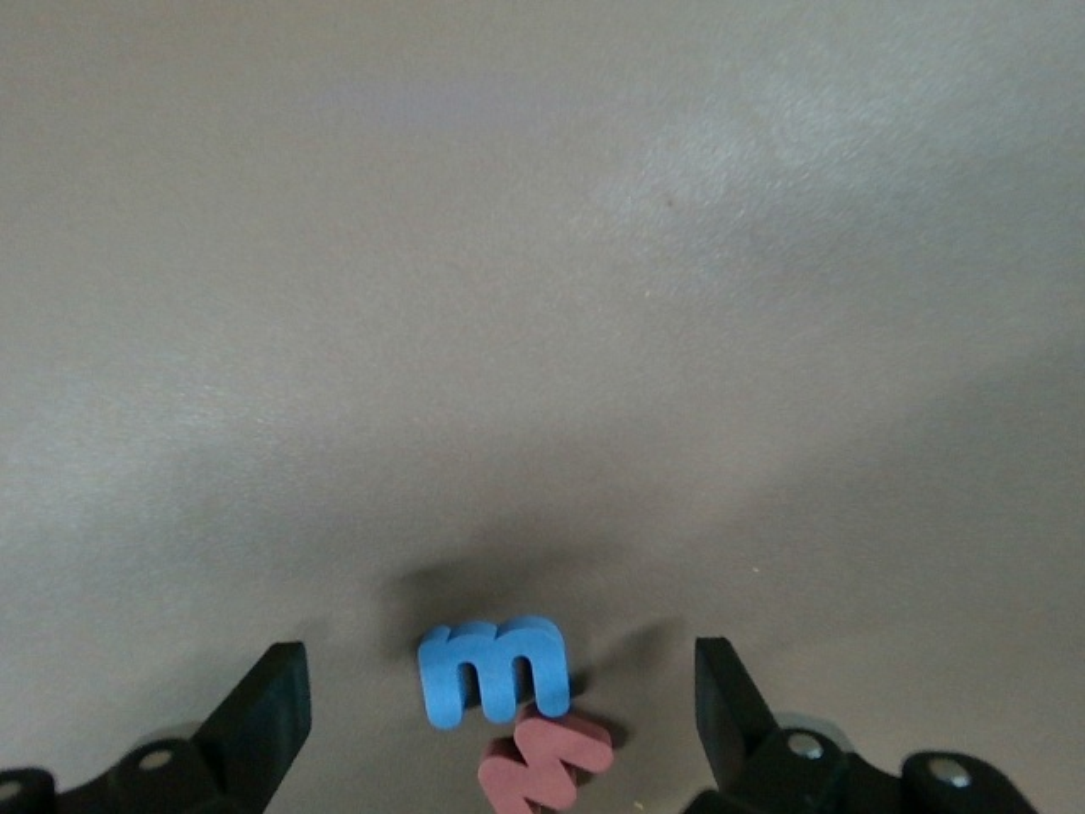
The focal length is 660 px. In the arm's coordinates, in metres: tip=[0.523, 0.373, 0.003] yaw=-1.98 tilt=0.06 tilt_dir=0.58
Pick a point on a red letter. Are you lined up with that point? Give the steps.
Red letter: at (543, 765)
Where the gripper would land: (503, 648)
Gap right in the image ≈ 0.009 m
Gap up in the image ≈ -0.031 m
Image right, in the arm's axes = (cos(yaw), sin(yaw)) = (cos(-1.98), sin(-1.98)) = (-0.398, -0.917)
Image up, in the arm's axes = (-sin(yaw), cos(yaw)) = (0.917, -0.398)
Move = gap right × image right + gap up × image up = 0.009 × (-0.398, -0.917) + (-0.031) × (0.917, -0.398) = (-0.032, 0.004) m
Target = tip + move = (0.523, 0.373) + (-0.032, 0.004) = (0.491, 0.377) m
Distance to move = √((-0.032)² + 0.004²) = 0.032 m
Lined up (within 0.02 m)? 0.032 ≥ 0.02, so no
